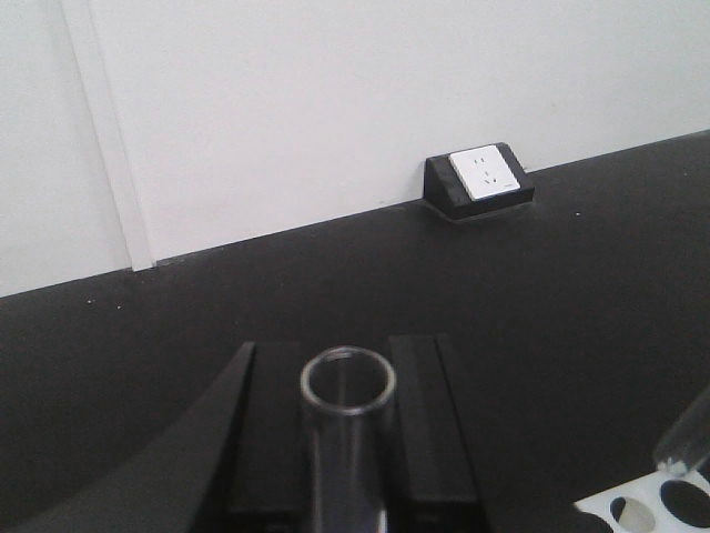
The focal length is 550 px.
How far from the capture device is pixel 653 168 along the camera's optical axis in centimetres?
94.7

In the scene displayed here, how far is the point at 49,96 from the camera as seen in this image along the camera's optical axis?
589mm

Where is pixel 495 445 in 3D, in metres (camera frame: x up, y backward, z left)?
(-0.031, -0.083, -0.023)

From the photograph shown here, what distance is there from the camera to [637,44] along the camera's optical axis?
3.008 ft

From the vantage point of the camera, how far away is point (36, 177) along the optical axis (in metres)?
0.621

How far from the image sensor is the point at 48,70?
0.577 meters

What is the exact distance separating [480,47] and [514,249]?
11.67 inches

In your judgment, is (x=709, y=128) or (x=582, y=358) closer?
(x=582, y=358)

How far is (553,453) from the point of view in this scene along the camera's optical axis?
1.510 feet

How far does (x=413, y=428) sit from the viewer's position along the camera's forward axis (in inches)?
3.50

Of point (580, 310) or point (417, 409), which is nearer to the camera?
point (417, 409)

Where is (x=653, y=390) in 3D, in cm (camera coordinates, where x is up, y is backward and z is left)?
(-13.9, -51.8, -29.2)

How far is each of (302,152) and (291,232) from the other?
0.385ft

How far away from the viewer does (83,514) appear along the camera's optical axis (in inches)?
2.55

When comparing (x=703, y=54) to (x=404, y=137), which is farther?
(x=703, y=54)

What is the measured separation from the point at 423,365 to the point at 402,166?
2.436 ft

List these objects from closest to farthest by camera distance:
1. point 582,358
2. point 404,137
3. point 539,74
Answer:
1. point 582,358
2. point 404,137
3. point 539,74

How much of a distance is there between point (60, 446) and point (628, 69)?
98.0 centimetres

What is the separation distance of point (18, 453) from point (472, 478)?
511 mm

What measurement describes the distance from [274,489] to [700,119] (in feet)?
4.146

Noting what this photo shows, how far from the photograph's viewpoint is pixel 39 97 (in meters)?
0.585

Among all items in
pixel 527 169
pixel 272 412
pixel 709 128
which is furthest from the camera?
pixel 709 128

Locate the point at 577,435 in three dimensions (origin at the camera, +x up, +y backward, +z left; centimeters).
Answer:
(-16.7, -47.6, -20.2)
